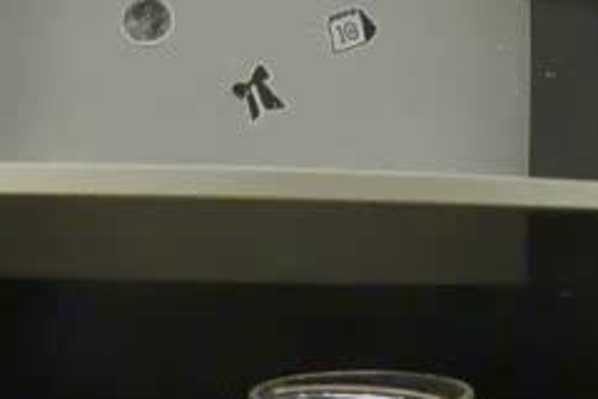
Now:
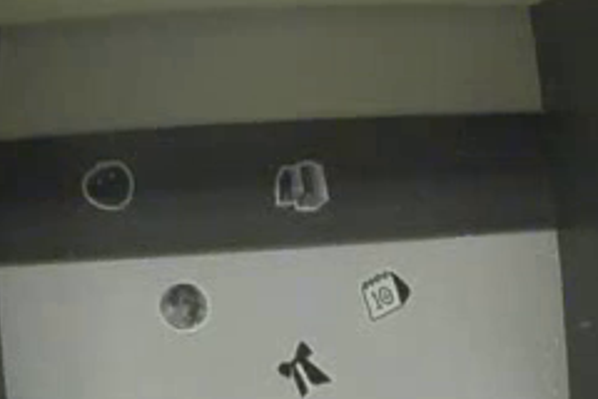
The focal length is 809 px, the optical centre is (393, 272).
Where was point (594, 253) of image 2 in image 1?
[564, 23]
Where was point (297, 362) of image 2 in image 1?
[252, 85]
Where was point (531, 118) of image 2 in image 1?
out of view
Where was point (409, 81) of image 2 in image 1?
out of view
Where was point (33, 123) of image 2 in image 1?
out of view
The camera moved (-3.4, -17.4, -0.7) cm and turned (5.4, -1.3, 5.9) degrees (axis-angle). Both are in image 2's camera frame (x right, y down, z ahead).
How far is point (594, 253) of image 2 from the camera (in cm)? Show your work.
In image 1: (564, 23)
Lens distortion: too large to triangulate
Estimated depth ≈ 60.4 cm
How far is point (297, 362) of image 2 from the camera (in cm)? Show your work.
In image 1: (252, 85)
Lens distortion: too large to triangulate
Estimated depth ≈ 63.2 cm
